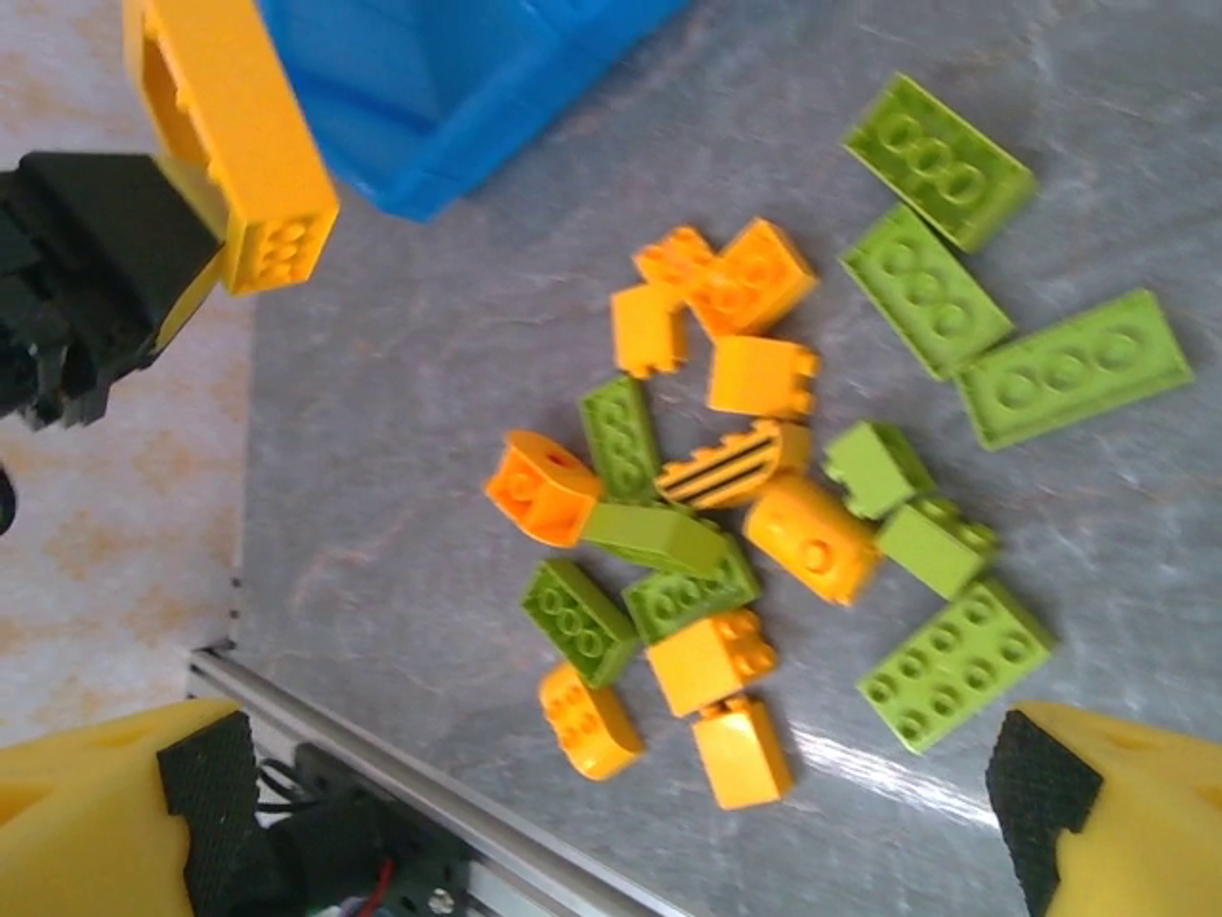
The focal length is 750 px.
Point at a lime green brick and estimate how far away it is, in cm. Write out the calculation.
Pixel: (982, 644)
Endpoints: (886, 721), (1025, 610)
Apparent size = √((1025 - 886)² + (721 - 610)²) = 178 px
Real size ≈ 6.5 cm
Depth = focal length · real size / apparent size = 750 · 6.5 / 178 = 27.4 cm
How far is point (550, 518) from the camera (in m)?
0.37
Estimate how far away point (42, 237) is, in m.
0.22
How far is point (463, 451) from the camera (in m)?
0.47
